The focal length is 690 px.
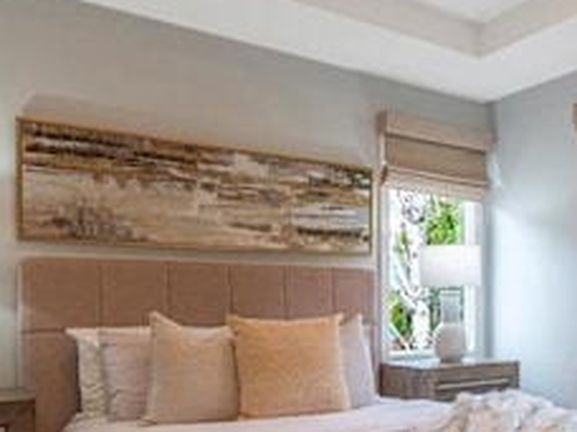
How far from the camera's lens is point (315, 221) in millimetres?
4029

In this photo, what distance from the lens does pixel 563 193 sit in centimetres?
400

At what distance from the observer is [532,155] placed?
14.0 feet

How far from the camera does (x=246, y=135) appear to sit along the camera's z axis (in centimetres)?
396

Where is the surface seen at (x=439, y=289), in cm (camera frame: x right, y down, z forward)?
(99, 48, 442)

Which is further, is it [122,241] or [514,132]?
[514,132]

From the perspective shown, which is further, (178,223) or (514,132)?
(514,132)

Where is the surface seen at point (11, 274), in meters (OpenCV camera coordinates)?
(-1.14, 0.28, 3.47)

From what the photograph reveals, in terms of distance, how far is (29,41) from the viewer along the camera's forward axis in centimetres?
361

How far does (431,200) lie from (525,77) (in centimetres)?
100

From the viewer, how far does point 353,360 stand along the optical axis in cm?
330

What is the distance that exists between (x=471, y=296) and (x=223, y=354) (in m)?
2.16

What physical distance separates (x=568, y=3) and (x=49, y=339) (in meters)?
2.83

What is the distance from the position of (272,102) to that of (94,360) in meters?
1.66

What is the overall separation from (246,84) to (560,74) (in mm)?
1817

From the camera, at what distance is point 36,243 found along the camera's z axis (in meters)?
3.52

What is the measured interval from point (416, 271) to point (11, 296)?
2.20 metres

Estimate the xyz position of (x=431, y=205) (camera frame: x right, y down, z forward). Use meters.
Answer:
(0.96, -0.07, 4.55)

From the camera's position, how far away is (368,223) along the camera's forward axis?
4.17m

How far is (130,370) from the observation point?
10.1ft
